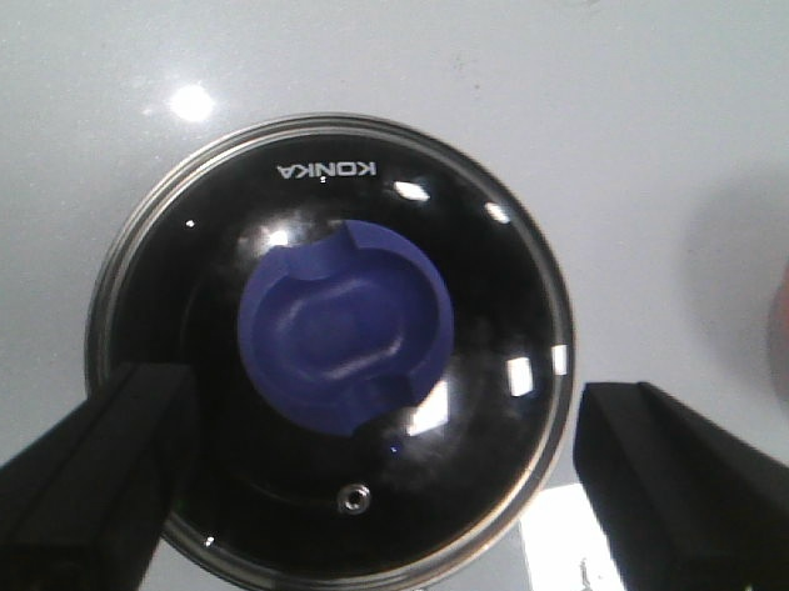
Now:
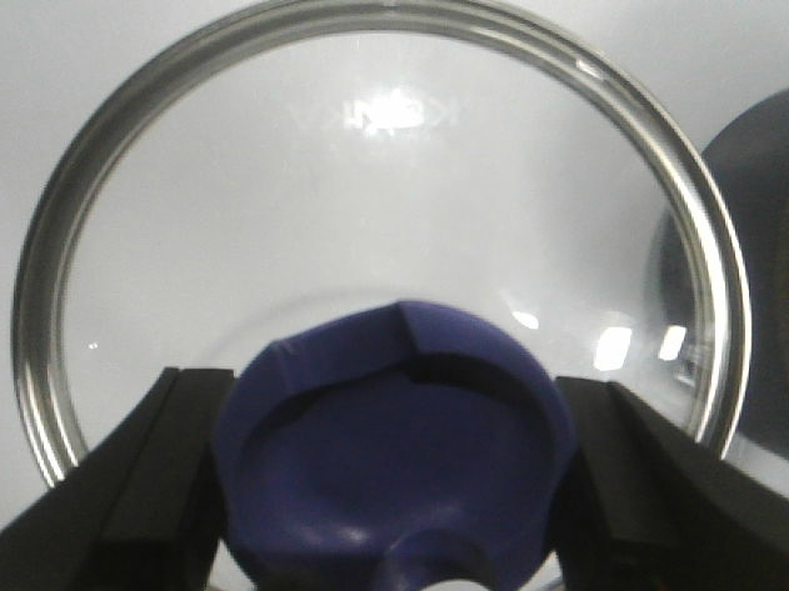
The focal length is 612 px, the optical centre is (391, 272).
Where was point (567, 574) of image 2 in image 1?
on the gripper
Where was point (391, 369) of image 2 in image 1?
moved
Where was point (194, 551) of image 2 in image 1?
on the gripper
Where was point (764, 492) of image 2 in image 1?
on the gripper
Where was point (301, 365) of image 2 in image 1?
on the gripper
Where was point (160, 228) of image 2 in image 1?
out of view
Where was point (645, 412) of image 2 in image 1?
on the gripper
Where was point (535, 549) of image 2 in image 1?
on the gripper
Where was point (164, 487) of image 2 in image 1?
on the gripper
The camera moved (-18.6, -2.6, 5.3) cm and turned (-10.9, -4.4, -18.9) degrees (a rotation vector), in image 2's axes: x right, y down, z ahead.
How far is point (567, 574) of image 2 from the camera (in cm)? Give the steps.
In image 1: it moves with the camera, so can't triangulate
Estimated depth: about 8.8 cm
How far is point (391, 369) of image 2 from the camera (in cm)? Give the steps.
In image 1: it moved, so can't triangulate
Estimated depth: about 8.3 cm
